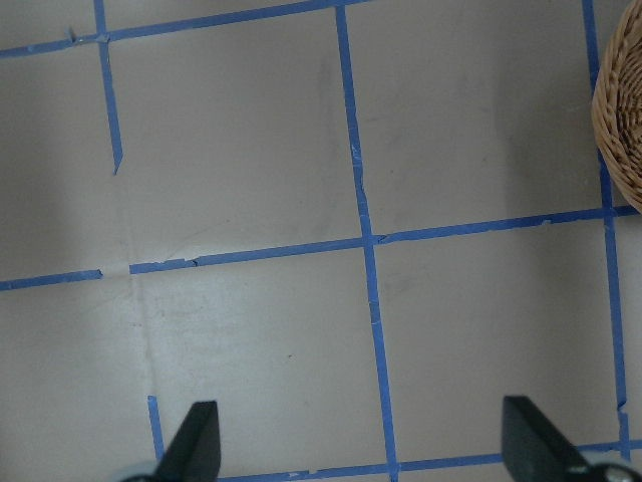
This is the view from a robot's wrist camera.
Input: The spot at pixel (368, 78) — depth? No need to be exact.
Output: 46 cm
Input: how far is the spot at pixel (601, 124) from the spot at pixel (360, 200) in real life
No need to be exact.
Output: 22 cm
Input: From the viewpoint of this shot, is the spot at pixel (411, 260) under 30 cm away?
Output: nope
